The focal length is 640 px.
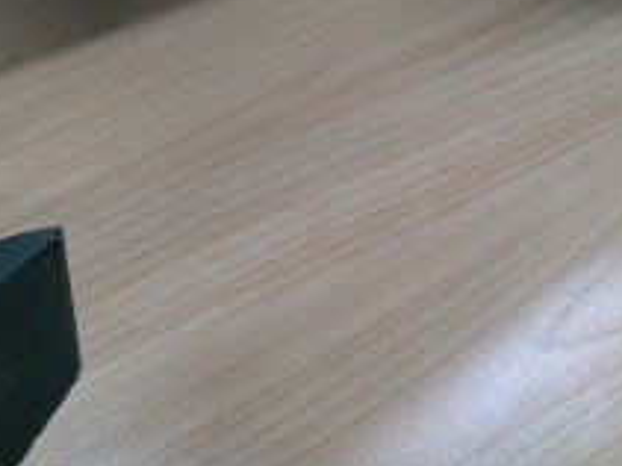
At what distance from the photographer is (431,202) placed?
0.13 meters

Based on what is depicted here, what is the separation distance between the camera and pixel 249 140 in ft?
0.48

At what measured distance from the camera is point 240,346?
0.11m

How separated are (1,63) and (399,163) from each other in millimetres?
121

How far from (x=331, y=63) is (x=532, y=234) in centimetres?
7.3

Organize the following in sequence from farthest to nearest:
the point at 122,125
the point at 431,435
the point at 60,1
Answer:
the point at 60,1 > the point at 122,125 > the point at 431,435

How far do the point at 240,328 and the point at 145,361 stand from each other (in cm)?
1.7

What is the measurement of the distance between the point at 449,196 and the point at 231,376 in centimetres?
5.6

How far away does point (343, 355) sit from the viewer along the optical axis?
10.6 cm

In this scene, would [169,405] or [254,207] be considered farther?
[254,207]

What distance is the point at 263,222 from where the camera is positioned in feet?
0.42

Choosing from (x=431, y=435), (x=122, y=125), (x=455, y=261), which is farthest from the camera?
(x=122, y=125)

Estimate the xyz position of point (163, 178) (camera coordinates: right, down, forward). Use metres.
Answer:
(-0.032, -0.012, 0.141)

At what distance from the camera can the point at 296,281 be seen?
118mm

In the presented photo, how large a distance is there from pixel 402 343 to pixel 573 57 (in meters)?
0.10

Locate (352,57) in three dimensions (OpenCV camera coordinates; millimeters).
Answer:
(11, -46, 167)

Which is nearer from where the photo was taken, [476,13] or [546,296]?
[546,296]

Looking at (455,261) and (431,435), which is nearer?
(431,435)

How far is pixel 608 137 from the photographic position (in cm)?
13.7

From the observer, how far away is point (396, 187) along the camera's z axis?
5.20 inches

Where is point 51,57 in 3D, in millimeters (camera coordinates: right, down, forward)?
(-74, -50, 180)

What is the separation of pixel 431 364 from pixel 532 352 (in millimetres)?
16

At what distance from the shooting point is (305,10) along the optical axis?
186 millimetres
